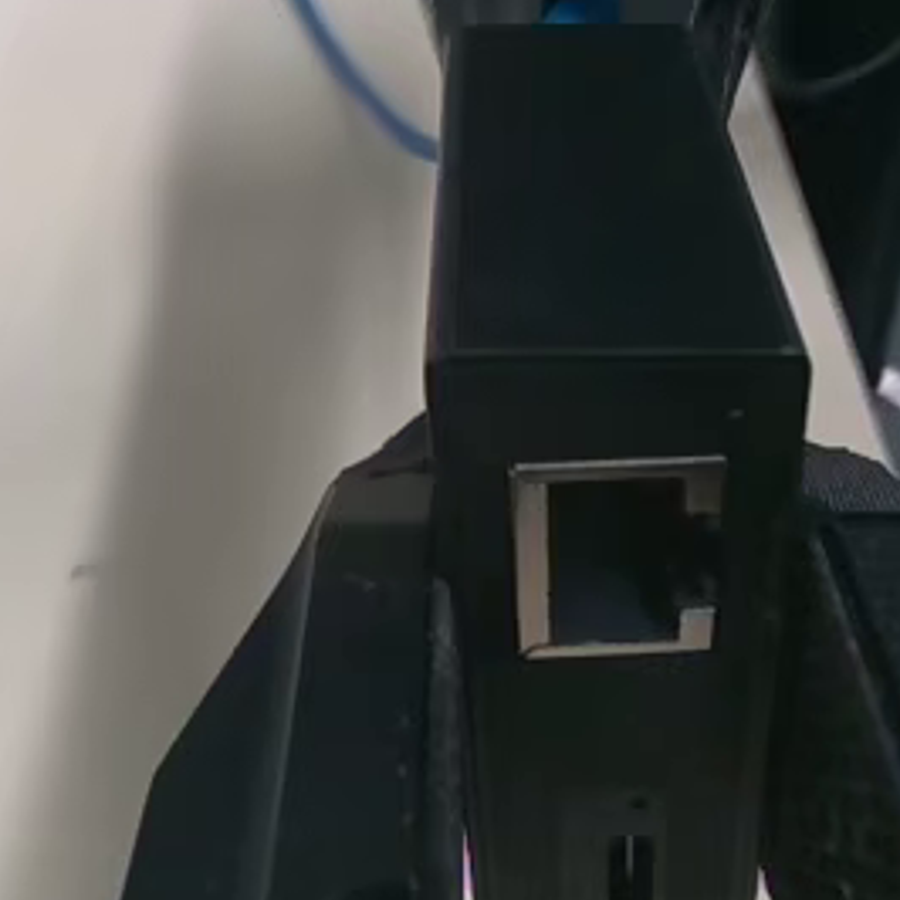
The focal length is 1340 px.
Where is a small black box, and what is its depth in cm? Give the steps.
Location: (617, 367)
Opposite edges: (438, 514), (786, 514)
Size in pixels = 786 - 438 = 348 px
Physical size ≈ 1.9 cm
Depth = focal length × physical size / size in pixels = 1340 × 1.9 / 348 = 7.3 cm
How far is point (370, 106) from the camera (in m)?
0.364
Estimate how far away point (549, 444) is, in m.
0.072
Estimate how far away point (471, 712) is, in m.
0.079
